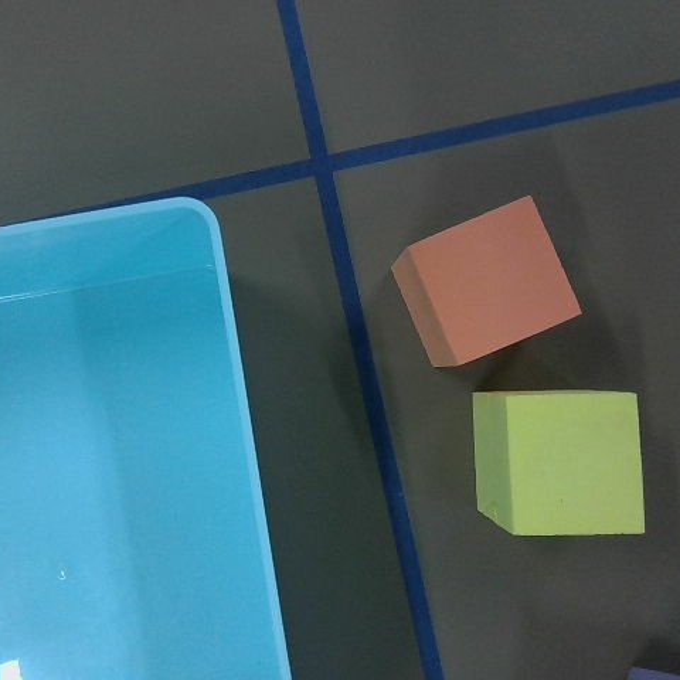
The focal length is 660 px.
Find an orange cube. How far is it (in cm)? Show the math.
Position in the image: (483, 284)
Opposite edges: (459, 225), (508, 343)
Size in the image = sqrt((508 - 459)**2 + (343 - 225)**2) = 128 px
Physical size ~ 5.9 cm
Distance = focal length * physical size / size in the image = 660 * 5.9 / 128 = 30.4 cm
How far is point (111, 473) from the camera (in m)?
0.356
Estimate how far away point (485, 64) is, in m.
0.365
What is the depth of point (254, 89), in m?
0.366
